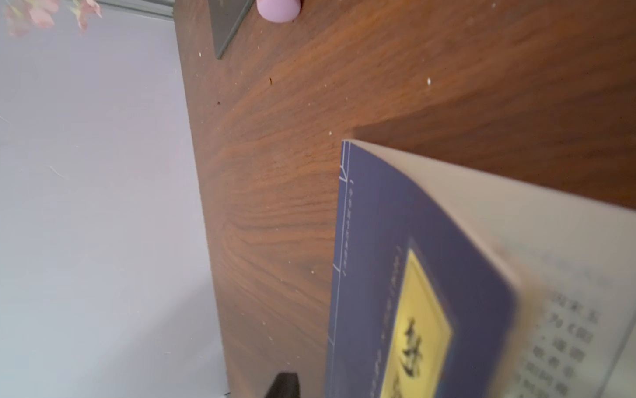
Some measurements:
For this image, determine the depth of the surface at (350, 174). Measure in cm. 15.7
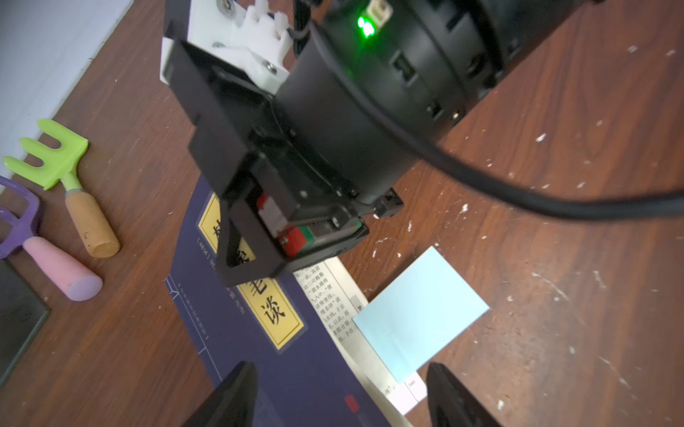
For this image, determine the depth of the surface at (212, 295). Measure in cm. 17.0
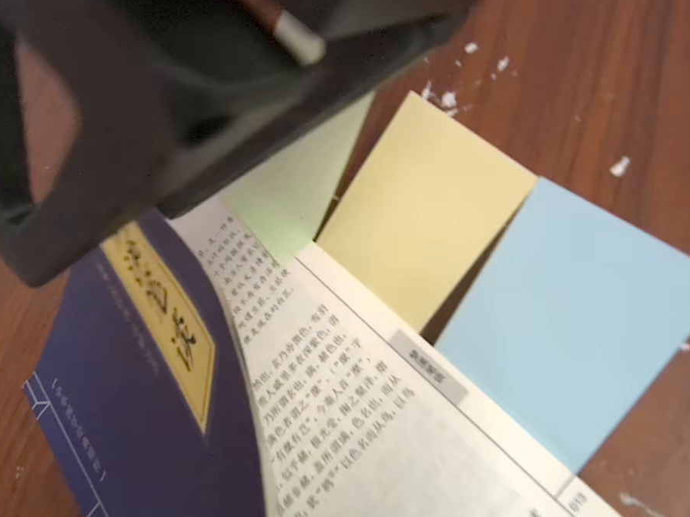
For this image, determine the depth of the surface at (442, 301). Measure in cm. 19.6
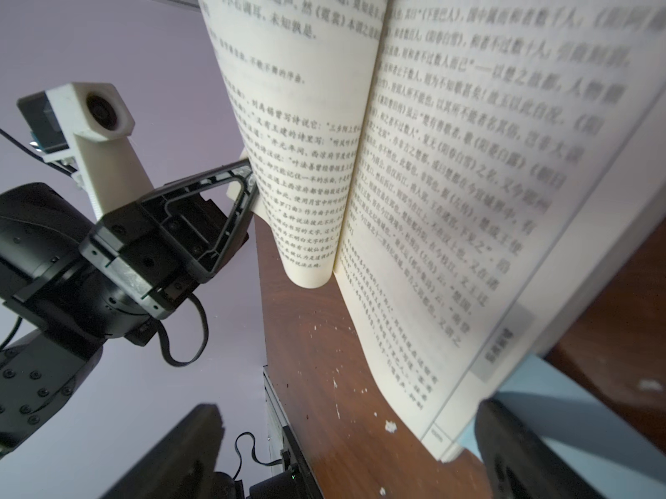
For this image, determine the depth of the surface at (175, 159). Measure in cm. 54.8
